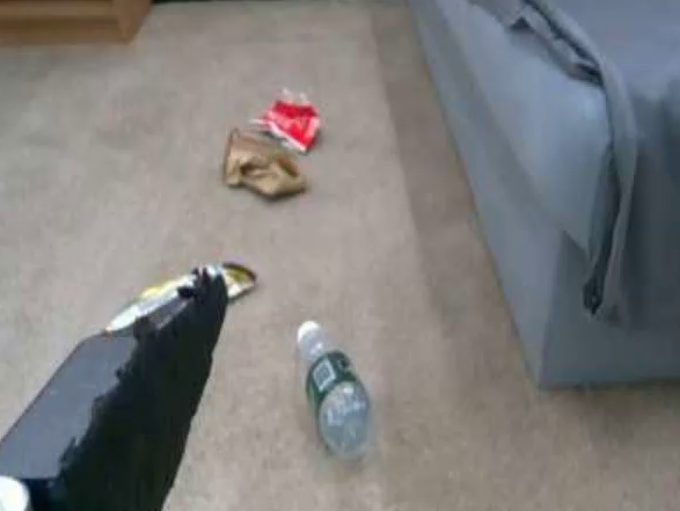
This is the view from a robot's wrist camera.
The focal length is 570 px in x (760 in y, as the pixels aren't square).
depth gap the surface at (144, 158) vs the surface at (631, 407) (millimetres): 515
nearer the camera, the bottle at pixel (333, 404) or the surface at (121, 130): bottle at pixel (333, 404)
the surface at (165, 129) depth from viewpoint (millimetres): 1268
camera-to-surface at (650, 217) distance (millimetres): 493
